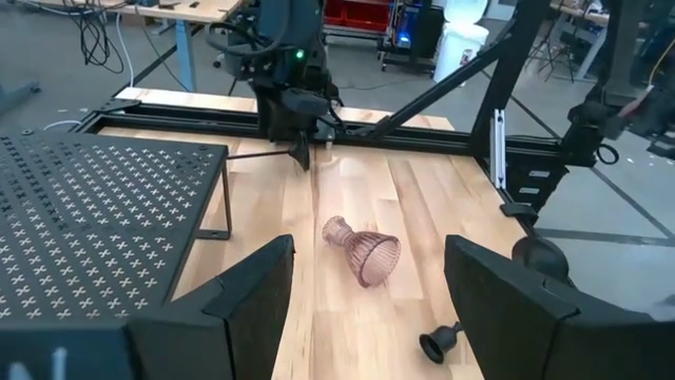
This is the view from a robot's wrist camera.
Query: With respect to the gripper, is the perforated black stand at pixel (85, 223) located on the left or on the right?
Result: left
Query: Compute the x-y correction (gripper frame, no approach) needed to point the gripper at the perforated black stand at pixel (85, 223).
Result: left 7.9 inches / down 2.1 inches
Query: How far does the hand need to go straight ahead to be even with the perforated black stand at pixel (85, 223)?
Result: about 5.2 inches
